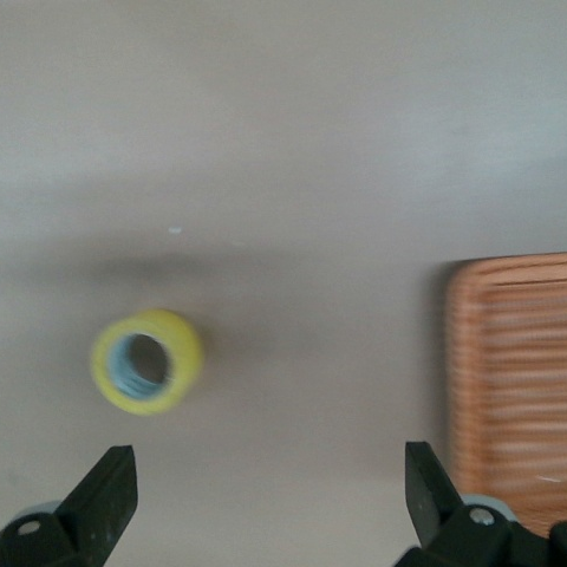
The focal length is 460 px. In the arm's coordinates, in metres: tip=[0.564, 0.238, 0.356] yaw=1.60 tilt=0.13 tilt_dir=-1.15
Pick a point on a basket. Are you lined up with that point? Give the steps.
Basket: at (562, 339)
Going straight down, the gripper lands at: (326, 287)
Offset right in the picture: about 0.252 m
Offset up in the picture: about -0.056 m
Picture right, in the arm's axes = (cos(yaw), sin(yaw)) = (cos(1.60), sin(1.60)) = (-0.029, 1.000)
Picture up, in the arm's axes = (-sin(yaw), cos(yaw)) = (-1.000, -0.029)
Move = offset right * picture right + offset up * picture up = 0.252 * (-0.029, 1.000) + (-0.056) * (-1.000, -0.029) = (0.049, 0.254) m
New position = tip + move = (0.564, 0.238) + (0.049, 0.254) = (0.613, 0.492) m
Length of the move = sqrt(0.049^2 + 0.254^2) = 0.259 m
Lined up (within 0.02 m)? 0.259 >= 0.02, so no
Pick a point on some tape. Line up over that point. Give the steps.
Tape: at (145, 383)
Going straight down, the gripper lands at: (326, 287)
Offset right in the picture: about -0.210 m
Offset up in the picture: about -0.111 m
Picture right, in the arm's axes = (cos(yaw), sin(yaw)) = (cos(1.60), sin(1.60)) = (-0.029, 1.000)
Picture up, in the arm's axes = (-sin(yaw), cos(yaw)) = (-1.000, -0.029)
Move = offset right * picture right + offset up * picture up = -0.210 * (-0.029, 1.000) + (-0.111) * (-1.000, -0.029) = (0.117, -0.207) m
New position = tip + move = (0.564, 0.238) + (0.117, -0.207) = (0.681, 0.031) m
Length of the move = sqrt(0.117^2 + (-0.207)^2) = 0.238 m
Lined up to begin with (within 0.02 m)? 0.238 >= 0.02, so no
